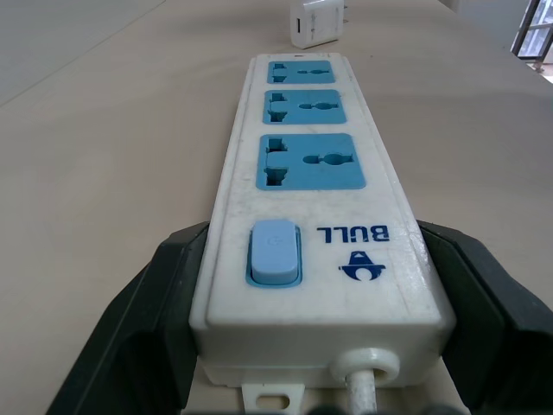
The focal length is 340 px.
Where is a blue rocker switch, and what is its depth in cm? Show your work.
Pixel: (275, 252)
Edges: (248, 253), (301, 253)
Span in pixels = 301 - 248 = 53 px
Real span ≈ 1.2 cm
Distance = focal length × real span / span in pixels = 340 × 1.2 / 53 = 7.7 cm
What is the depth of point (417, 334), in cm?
7.0
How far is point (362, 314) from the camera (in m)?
0.070
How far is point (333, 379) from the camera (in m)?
0.083
